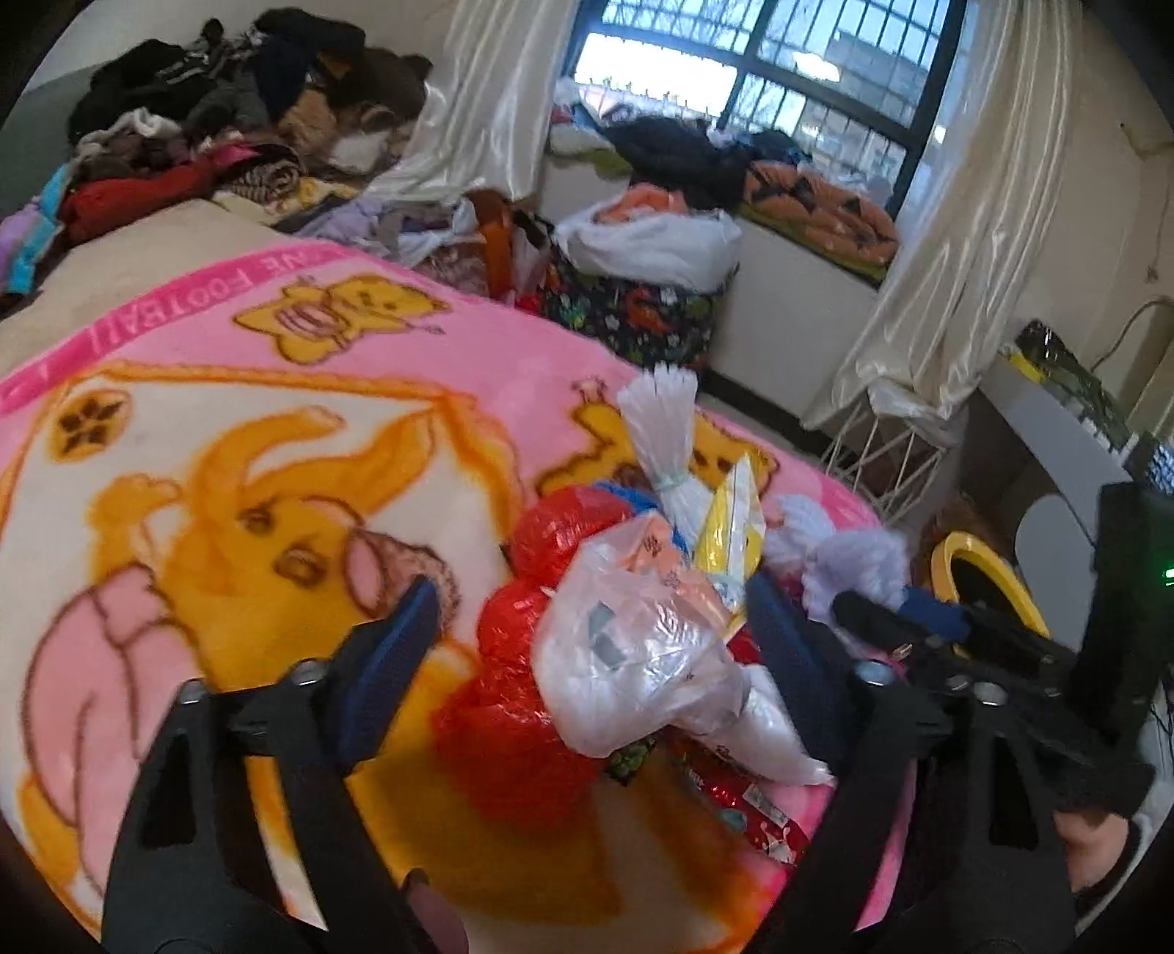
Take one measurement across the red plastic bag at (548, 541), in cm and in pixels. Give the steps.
Real size ≈ 5.5 cm
Opposite edges: (516, 572), (604, 490)
Size in the image = √((604 − 516)² + (572 − 490)²) = 120 px
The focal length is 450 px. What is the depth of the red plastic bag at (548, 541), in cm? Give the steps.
Distance from the camera = focal length × real size / size in the image = 450 × 5.5 / 120 = 20.6 cm
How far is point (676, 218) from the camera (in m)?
1.006
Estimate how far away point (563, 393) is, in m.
0.349
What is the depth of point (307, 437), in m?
0.252
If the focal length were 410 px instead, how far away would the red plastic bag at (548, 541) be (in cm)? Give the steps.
Distance from the camera = focal length × real size / size in the image = 410 × 5.5 / 120 = 18.8 cm
